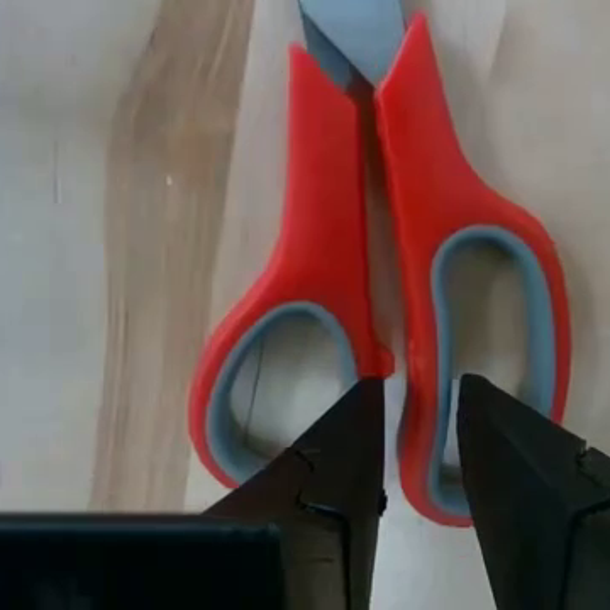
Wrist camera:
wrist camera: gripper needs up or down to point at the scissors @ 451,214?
up
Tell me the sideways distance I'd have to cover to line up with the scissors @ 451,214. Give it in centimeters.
0.2 to the right
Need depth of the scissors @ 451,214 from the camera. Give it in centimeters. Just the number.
9.2
